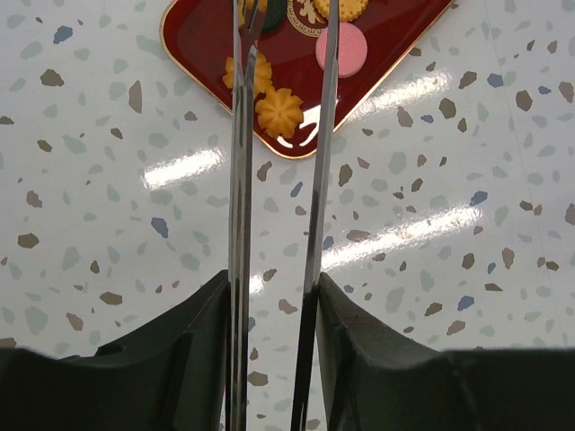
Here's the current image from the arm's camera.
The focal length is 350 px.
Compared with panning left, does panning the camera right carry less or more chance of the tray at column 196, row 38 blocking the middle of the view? less
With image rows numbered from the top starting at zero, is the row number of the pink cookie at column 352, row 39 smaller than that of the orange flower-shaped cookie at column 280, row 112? yes
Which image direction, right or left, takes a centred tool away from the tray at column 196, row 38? right
